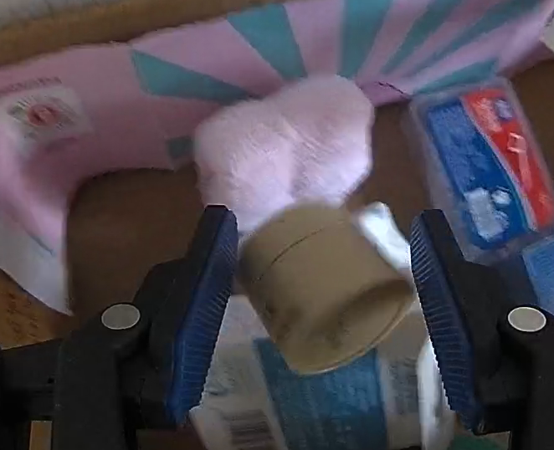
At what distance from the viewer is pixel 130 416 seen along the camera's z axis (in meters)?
0.070

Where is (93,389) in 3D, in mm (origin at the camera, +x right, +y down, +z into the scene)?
(-26, 24, 67)

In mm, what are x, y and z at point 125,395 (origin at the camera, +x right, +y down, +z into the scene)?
(-22, 25, 70)

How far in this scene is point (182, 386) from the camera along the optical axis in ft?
0.250

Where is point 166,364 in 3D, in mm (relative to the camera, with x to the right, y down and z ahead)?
(-17, 22, 76)

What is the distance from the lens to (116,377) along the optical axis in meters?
0.070

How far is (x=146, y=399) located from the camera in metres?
0.070

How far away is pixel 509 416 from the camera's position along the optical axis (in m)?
0.068

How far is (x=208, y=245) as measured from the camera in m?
0.104

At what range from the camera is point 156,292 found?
92 millimetres

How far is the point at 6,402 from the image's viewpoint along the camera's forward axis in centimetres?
7.1

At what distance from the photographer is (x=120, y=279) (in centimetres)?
22.1
